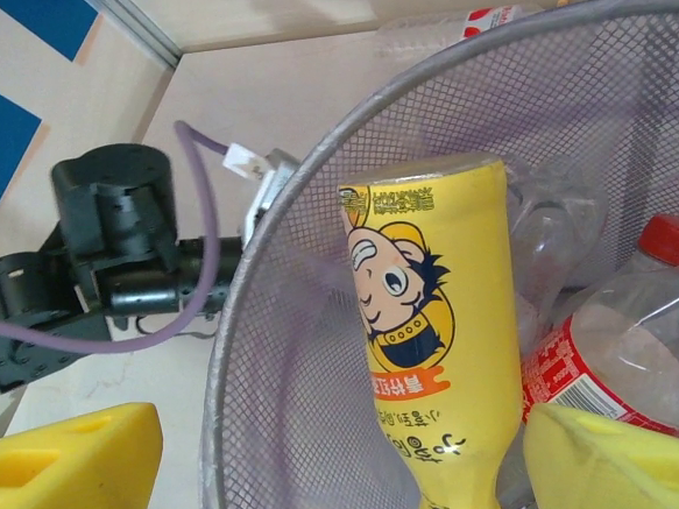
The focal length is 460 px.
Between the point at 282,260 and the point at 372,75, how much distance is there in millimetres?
459

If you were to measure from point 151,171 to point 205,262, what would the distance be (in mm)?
73

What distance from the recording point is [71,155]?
2.483 ft

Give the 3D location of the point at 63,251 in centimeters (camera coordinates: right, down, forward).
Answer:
(-19.6, -0.2, 32.1)

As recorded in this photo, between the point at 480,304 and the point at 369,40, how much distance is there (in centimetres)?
54.9

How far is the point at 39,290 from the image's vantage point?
0.29 metres

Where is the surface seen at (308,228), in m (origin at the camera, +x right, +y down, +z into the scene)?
(-0.014, -0.012, 0.210)

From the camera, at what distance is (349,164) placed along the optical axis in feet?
0.68

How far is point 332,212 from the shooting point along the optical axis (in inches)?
8.46

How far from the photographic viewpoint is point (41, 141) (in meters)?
0.71

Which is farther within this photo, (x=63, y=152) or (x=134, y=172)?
(x=63, y=152)

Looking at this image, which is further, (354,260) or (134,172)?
(134,172)

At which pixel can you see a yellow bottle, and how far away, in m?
(426, 334), 0.170 m

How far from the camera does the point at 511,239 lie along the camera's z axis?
206 millimetres

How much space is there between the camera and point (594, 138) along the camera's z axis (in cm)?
20.9

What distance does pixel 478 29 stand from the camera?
46.3 cm

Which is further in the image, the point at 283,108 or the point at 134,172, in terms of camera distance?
the point at 283,108

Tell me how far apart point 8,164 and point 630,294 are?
805 millimetres
